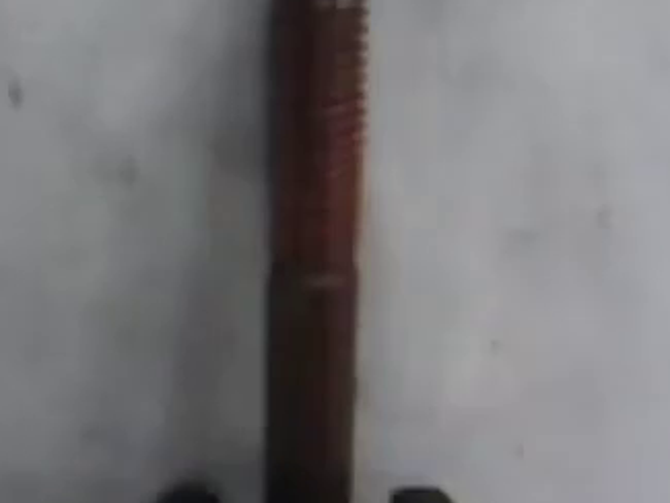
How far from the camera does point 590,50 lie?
0.368 ft

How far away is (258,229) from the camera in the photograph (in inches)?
4.32

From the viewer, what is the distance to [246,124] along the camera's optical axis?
0.10 meters

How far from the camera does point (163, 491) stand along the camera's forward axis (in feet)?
0.40

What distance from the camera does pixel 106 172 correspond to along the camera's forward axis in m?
0.10

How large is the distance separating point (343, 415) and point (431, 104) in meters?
0.03

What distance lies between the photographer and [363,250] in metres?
0.12

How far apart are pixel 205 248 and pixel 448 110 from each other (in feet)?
0.10

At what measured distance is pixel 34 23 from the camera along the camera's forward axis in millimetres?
93

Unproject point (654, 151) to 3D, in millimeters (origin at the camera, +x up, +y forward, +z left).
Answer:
(12, 121, -37)

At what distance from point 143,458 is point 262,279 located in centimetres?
2.7

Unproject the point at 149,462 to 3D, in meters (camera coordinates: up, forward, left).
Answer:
(-0.025, 0.120, 0.022)

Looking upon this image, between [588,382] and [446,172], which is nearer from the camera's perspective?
[446,172]

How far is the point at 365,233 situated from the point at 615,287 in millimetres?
35

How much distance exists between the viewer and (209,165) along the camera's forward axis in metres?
0.10

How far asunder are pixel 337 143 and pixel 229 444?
0.143 ft

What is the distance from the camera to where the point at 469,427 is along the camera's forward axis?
0.13 meters

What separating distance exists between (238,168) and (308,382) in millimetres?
23

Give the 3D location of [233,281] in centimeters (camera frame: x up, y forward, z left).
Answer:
(-0.3, 11.2, 1.1)

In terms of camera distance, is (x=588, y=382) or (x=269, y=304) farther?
(x=588, y=382)
